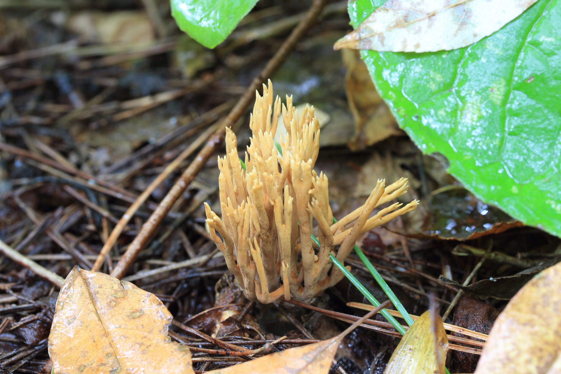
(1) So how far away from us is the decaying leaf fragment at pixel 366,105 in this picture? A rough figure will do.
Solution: I'd estimate 20 cm.
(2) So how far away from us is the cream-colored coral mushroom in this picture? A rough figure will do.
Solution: I'd estimate 11 cm.
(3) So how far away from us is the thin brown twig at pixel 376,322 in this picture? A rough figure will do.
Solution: I'd estimate 13 cm.
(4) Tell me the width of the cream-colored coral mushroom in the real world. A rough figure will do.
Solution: roughly 5 cm
